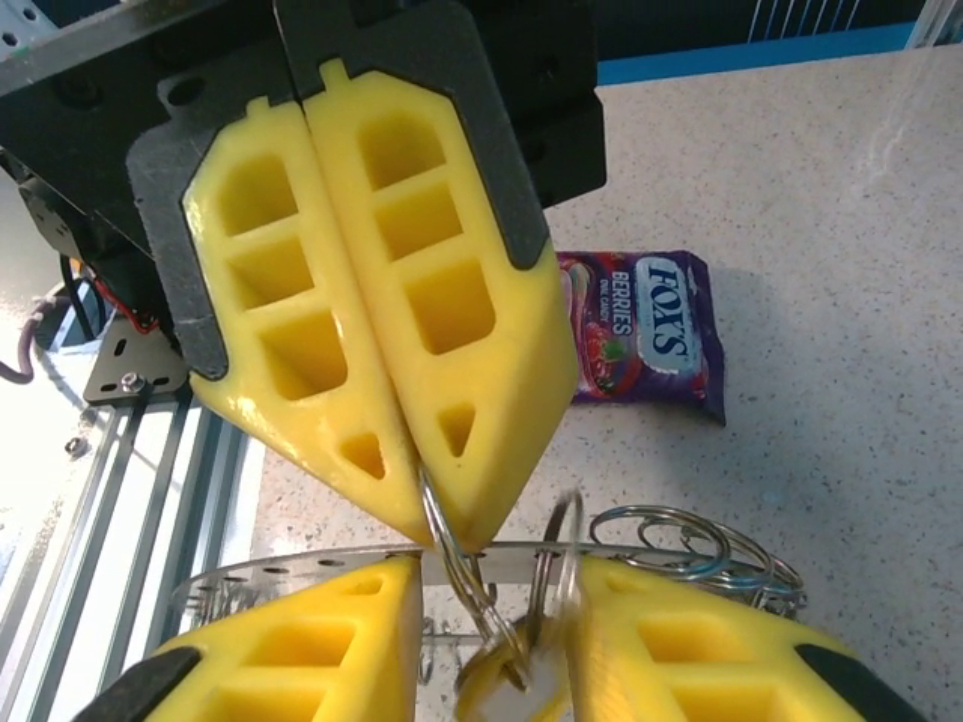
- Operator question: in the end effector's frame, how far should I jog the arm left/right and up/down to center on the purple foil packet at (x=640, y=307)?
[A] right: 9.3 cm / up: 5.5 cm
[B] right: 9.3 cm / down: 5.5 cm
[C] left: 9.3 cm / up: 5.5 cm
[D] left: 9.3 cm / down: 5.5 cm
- [B] right: 9.3 cm / down: 5.5 cm
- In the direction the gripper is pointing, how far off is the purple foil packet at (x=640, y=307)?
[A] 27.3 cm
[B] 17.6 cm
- [A] 27.3 cm
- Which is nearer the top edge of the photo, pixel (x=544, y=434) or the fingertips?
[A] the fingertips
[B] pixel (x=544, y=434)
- [B] pixel (x=544, y=434)
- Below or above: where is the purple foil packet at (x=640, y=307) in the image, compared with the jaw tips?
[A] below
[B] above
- [B] above
